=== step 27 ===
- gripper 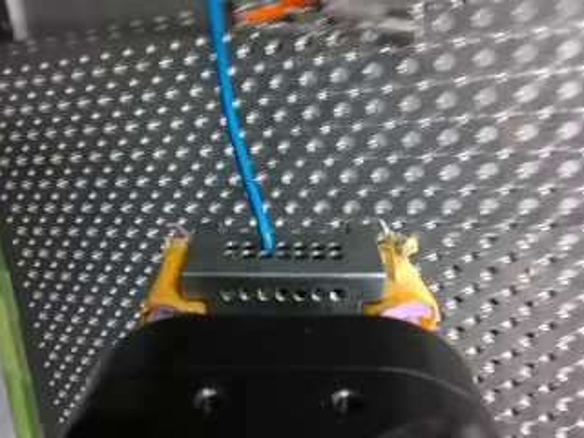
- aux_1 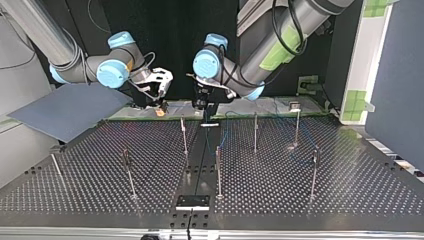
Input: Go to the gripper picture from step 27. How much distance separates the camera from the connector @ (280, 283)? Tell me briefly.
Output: Along the camera's viewing axis, the connector @ (280, 283) is 10.9 centimeters out.
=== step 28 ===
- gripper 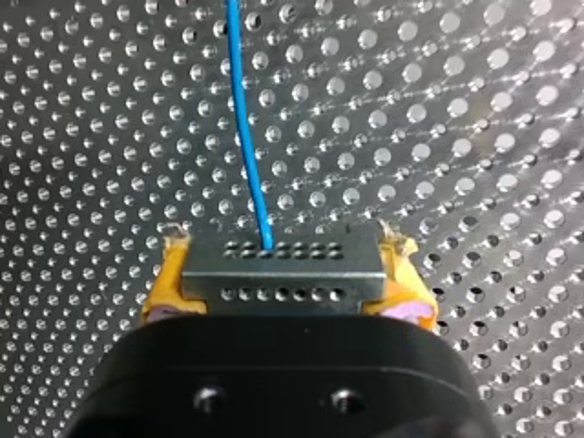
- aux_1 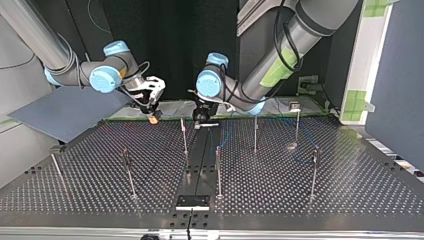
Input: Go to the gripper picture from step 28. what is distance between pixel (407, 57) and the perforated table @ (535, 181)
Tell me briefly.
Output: Taking depth into account, pixel (407, 57) and the perforated table @ (535, 181) are 8.8 centimeters apart.
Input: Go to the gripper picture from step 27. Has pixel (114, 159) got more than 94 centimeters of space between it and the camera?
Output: No.
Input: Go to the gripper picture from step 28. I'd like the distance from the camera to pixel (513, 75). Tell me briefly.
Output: From where the picture was taken, pixel (513, 75) is about 26.4 centimeters away.
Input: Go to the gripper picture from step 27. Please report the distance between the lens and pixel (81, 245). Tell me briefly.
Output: From where the picture was taken, pixel (81, 245) is about 45.3 centimeters away.
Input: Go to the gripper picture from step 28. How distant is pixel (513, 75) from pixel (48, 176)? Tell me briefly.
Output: Taking depth into account, pixel (48, 176) and pixel (513, 75) are 30.1 centimeters apart.
